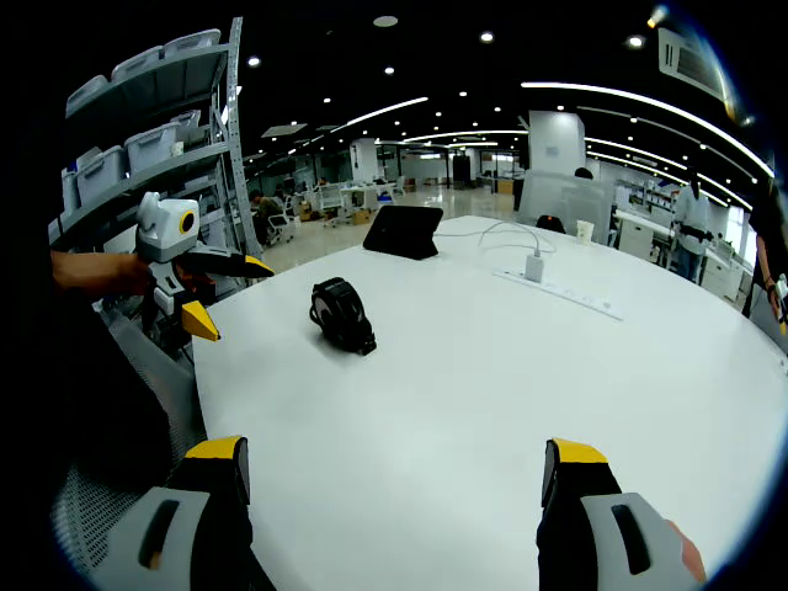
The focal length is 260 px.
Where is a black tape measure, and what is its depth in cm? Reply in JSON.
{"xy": [337, 308], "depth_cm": 32.4}
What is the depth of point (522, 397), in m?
0.248
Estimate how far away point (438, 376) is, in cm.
29.2
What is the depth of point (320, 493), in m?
0.176
